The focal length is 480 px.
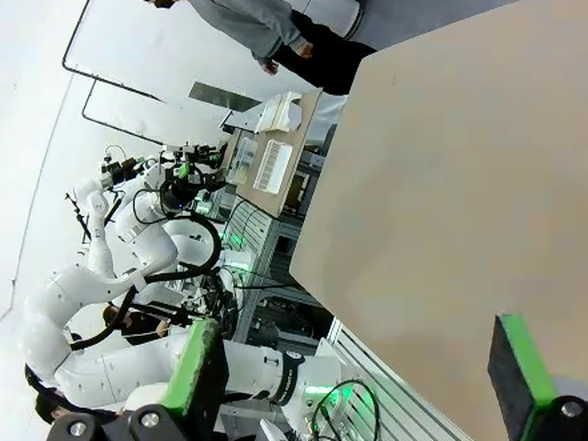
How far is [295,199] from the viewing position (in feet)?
7.36

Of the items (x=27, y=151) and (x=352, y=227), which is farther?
(x=27, y=151)

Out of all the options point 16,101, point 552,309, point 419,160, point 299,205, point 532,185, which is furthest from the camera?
point 16,101

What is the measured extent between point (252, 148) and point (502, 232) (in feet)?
7.64

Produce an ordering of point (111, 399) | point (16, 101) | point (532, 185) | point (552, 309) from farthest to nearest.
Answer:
point (16, 101)
point (111, 399)
point (532, 185)
point (552, 309)

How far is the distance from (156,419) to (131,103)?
162.33 inches

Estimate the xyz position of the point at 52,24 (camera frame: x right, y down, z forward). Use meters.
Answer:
(-2.065, -1.602, 3.479)

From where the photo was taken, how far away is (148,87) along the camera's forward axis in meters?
3.86

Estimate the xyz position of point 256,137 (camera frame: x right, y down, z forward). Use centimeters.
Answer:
(-22.1, -47.8, 277.5)

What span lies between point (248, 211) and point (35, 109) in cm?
240.4

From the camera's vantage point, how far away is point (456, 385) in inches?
21.45

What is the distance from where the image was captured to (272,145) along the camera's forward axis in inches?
96.78

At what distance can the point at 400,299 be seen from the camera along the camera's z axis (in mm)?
722

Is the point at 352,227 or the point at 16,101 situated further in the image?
the point at 16,101

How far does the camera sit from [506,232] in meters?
0.55

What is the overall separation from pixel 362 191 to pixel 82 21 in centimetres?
358.2

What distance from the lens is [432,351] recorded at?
61.1 cm

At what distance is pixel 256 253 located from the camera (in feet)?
7.24

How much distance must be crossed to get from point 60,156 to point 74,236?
713 millimetres

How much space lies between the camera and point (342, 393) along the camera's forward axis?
1057 millimetres

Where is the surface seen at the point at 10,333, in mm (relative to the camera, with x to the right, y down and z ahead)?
(-2832, 1135, 4134)

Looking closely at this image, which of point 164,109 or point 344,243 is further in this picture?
point 164,109

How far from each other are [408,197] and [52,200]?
12.670 ft
